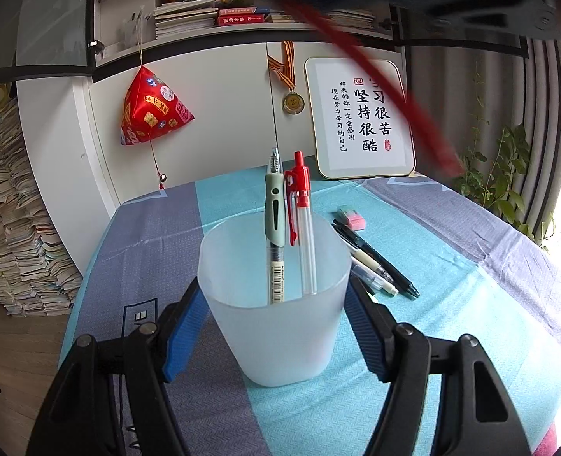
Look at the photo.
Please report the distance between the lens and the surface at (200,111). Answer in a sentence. In this image, the depth of the surface at (200,111) is roughly 56.1 centimeters.
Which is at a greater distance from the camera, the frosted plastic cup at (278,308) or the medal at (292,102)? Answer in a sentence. Checking the frosted plastic cup at (278,308) against the medal at (292,102), the farther from the camera turns out to be the medal.
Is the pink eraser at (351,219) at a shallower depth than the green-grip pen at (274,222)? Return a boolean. false
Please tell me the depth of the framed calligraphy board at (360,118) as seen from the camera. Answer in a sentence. The estimated depth of the framed calligraphy board at (360,118) from the camera is 37.8 centimeters.
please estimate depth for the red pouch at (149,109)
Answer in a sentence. The range from the camera to the red pouch at (149,109) is 40.3 centimeters.
